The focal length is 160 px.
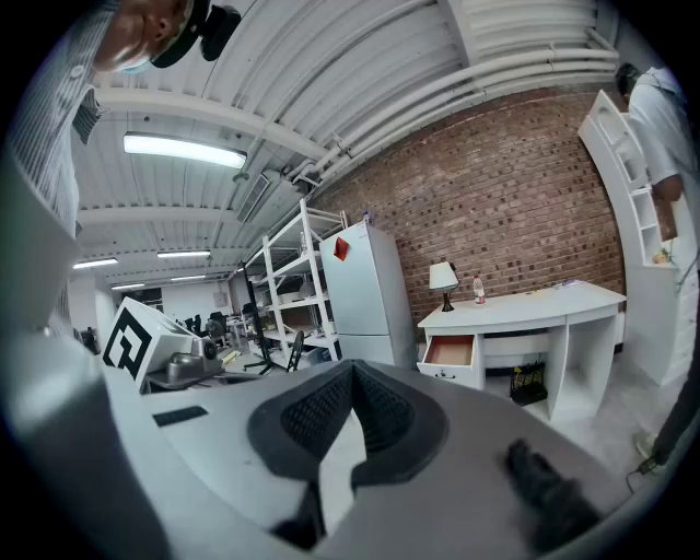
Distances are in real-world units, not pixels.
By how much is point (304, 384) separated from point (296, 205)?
293.9 centimetres

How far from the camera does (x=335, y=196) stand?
217.0 centimetres

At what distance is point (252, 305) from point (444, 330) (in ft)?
7.748

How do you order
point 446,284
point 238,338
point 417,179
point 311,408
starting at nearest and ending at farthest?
1. point 311,408
2. point 446,284
3. point 417,179
4. point 238,338

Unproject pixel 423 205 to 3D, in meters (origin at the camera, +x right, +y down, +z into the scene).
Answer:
(0.702, -0.709, 1.477)

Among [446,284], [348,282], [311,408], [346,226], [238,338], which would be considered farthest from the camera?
[238,338]

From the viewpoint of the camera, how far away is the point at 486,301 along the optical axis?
1080 mm

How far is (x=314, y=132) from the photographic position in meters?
1.623

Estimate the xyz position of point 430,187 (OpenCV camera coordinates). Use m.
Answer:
(0.761, -0.876, 1.412)

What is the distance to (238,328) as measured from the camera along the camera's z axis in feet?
13.186

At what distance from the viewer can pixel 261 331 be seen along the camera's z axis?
2.428 metres

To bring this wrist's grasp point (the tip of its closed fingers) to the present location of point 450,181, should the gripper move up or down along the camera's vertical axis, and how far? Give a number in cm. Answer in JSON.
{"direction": "up", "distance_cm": 95.6}

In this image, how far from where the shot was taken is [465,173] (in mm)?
1187

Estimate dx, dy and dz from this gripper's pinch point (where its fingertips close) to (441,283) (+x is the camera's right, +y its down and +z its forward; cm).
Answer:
(64.7, -0.2, 99.8)

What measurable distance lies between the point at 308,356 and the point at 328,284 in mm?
859

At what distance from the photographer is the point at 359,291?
4.157ft

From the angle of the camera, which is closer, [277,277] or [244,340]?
[277,277]

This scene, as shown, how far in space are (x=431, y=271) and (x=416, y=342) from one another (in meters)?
0.852

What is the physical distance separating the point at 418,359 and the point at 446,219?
1444mm

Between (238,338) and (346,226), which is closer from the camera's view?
(346,226)

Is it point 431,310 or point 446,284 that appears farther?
point 431,310

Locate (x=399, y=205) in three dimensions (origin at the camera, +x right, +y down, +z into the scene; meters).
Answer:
(0.499, -0.763, 1.632)

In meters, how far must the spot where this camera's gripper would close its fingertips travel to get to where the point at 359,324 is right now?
1.237

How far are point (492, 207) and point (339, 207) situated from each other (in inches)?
69.50

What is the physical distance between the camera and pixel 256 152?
163.8 centimetres

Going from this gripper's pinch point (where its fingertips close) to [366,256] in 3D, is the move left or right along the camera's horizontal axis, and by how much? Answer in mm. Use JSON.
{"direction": "right", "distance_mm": 111}

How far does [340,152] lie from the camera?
168.1 centimetres
